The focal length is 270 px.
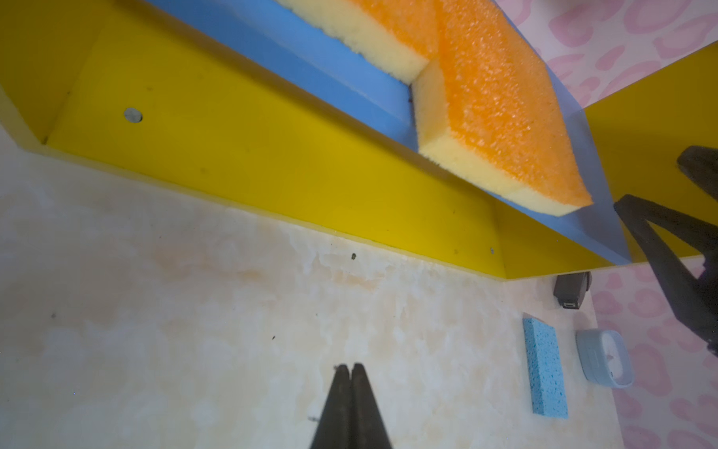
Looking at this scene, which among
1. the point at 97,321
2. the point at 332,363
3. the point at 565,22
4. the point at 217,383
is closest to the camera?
the point at 97,321

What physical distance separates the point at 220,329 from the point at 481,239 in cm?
34.6

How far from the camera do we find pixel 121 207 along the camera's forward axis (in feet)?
0.533

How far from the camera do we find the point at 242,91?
22.2cm

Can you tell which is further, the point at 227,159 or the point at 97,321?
the point at 227,159

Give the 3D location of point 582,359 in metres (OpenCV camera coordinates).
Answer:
(0.413, 0.234, 0.505)

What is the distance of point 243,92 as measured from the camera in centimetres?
22.2

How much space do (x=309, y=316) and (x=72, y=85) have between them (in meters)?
0.211

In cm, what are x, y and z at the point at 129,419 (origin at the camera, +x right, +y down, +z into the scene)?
(-12.8, 10.2, 14.0)

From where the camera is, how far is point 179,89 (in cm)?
19.1

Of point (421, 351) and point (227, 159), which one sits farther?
point (421, 351)

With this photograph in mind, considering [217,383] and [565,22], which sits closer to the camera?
[217,383]

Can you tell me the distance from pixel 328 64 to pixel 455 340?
312 millimetres

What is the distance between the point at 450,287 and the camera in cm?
33.7

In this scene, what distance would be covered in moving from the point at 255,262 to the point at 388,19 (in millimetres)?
170

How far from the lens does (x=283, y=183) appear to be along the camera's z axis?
0.222m

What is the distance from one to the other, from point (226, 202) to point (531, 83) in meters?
0.226

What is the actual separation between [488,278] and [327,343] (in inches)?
10.94

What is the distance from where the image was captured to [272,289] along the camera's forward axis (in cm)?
20.6

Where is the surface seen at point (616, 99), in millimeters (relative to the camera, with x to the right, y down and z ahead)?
(320, -145, 345)

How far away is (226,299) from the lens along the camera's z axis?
0.607 ft

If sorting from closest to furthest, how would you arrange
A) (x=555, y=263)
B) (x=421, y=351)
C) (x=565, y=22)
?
(x=421, y=351) → (x=555, y=263) → (x=565, y=22)

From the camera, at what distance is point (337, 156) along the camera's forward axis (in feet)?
0.873
